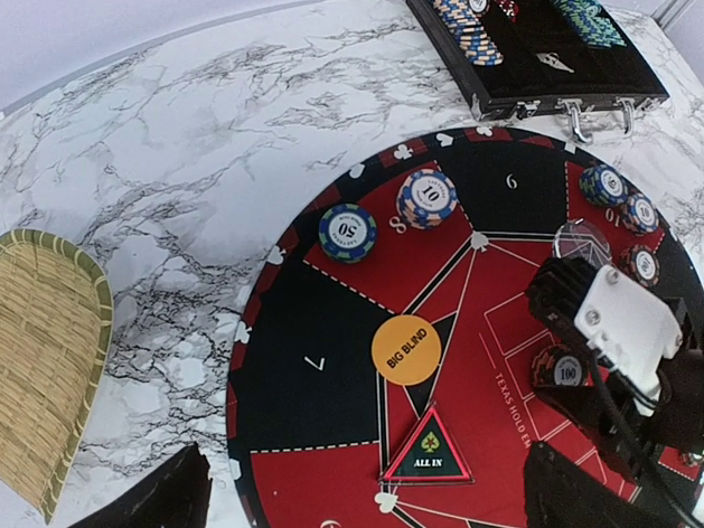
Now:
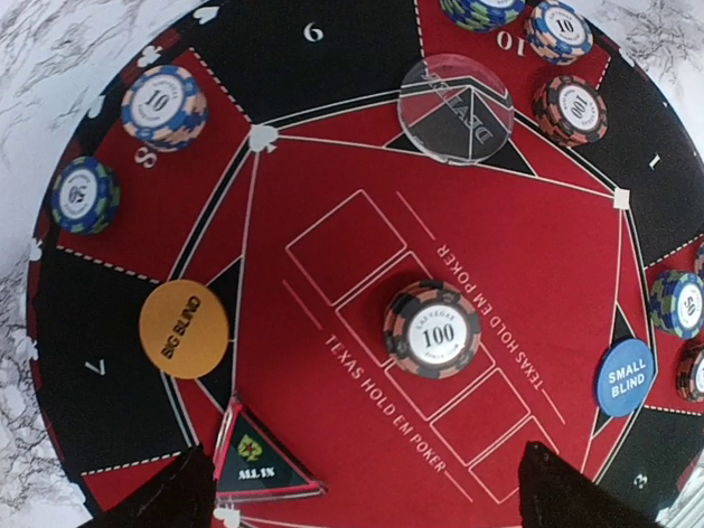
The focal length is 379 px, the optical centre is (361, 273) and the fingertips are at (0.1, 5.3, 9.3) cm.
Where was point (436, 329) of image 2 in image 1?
[568, 370]
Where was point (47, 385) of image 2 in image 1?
[249, 367]
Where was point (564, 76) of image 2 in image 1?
[640, 245]
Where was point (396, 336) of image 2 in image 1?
[548, 368]
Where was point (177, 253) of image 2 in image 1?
[412, 297]
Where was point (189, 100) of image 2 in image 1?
[453, 202]
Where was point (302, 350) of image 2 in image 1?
[480, 380]
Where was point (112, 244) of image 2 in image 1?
[360, 276]
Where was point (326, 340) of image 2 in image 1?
[496, 376]
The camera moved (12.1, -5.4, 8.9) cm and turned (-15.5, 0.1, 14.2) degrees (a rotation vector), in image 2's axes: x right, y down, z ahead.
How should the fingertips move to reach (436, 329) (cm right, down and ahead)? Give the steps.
Same point in image 1: (568, 370)
Lens distortion: too large to triangulate
Depth by eye ~ 16.1 cm
Right of the camera = (x - centre x) * depth / focal length = (436 - 361) * 16.1 / 379 = 3.2 cm
Down from the camera = (y - centre y) * depth / focal length = (329 - 273) * 16.1 / 379 = 2.4 cm
Offset = (right, down, depth) - fingertips = (3.2, 2.4, 16.1) - (0.1, 5.3, 9.3) = (3.1, -2.9, 6.8) cm
Between the fingers? no
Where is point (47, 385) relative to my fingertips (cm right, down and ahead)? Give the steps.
Same point in image 1: (249, 367)
Lens distortion: too large to triangulate
Depth by eye ~ 16.6 cm
Right of the camera ~ -18.8 cm
Down from the camera ~ 6.7 cm
Offset = (right, down, depth) - fingertips = (-18.8, 6.7, 16.6) - (0.1, 5.3, 9.3) = (-18.9, 1.4, 7.3) cm
Between the fingers? no
